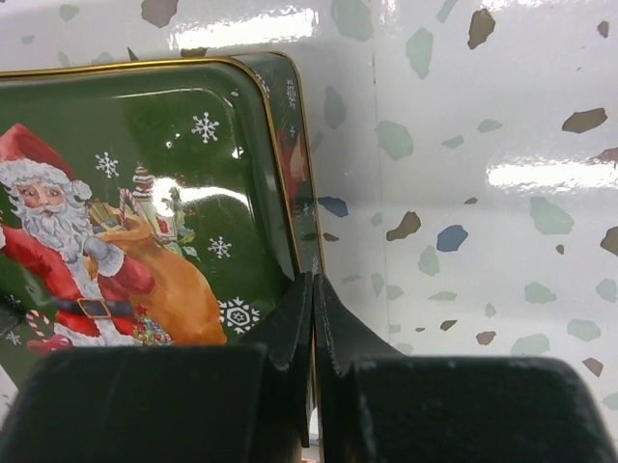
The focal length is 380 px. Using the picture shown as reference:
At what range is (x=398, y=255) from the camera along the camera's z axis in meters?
0.189

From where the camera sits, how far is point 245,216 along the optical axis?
0.126 metres

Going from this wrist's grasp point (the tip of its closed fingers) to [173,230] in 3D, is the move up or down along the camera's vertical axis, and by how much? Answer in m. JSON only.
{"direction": "up", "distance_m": 0.020}

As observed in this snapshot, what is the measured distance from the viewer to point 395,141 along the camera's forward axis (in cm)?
16.2

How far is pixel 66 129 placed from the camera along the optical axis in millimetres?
122

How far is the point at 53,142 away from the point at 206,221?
57mm

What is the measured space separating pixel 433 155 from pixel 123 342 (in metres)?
0.158

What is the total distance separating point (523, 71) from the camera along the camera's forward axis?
13.8cm

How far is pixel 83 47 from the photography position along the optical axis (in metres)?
0.175

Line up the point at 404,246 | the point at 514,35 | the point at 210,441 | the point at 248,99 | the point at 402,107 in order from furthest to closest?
the point at 404,246 → the point at 402,107 → the point at 514,35 → the point at 248,99 → the point at 210,441

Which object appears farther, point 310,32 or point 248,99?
point 310,32

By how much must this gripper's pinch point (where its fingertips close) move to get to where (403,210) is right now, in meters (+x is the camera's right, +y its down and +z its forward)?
(0.041, -0.030, 0.027)

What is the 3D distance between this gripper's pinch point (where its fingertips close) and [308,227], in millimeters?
27

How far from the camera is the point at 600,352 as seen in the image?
0.188 m

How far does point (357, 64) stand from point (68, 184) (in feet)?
0.383

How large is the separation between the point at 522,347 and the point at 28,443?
0.217 meters

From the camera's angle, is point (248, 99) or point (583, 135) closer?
point (248, 99)

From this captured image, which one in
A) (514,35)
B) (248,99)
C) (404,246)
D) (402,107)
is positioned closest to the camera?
(248,99)

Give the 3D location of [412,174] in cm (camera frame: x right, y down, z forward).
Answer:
(4.2, -2.8, 16.7)

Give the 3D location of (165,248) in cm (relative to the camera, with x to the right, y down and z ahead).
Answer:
(-5.5, 0.4, 13.8)

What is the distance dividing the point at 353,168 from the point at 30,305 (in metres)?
0.157

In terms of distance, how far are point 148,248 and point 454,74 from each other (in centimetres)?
13.2

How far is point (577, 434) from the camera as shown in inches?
1.17

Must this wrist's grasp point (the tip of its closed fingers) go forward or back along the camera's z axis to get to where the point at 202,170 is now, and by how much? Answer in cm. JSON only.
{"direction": "back", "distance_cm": 2.9}

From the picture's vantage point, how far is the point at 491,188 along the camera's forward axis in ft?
0.530

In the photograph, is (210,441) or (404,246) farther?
(404,246)

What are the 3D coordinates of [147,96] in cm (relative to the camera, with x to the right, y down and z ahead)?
(-5.1, -4.2, 11.3)
